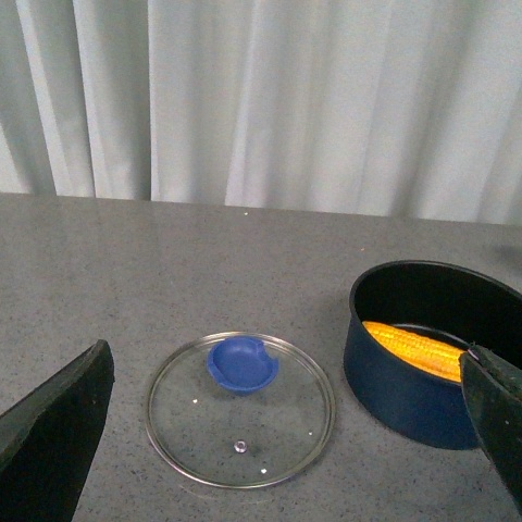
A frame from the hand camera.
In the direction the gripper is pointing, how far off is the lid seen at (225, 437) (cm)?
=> 16.3cm from the fingertips.
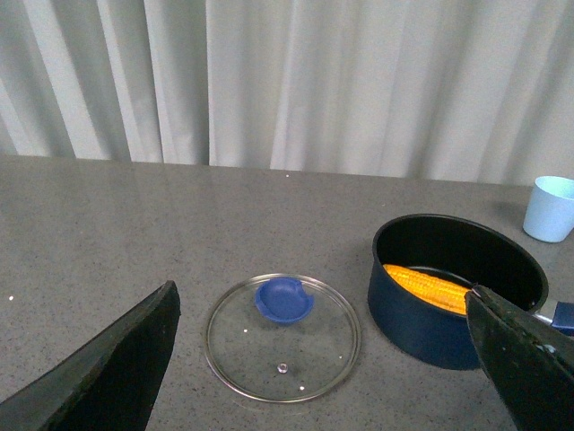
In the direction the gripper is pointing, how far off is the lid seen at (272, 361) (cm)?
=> 16.3cm from the fingertips.
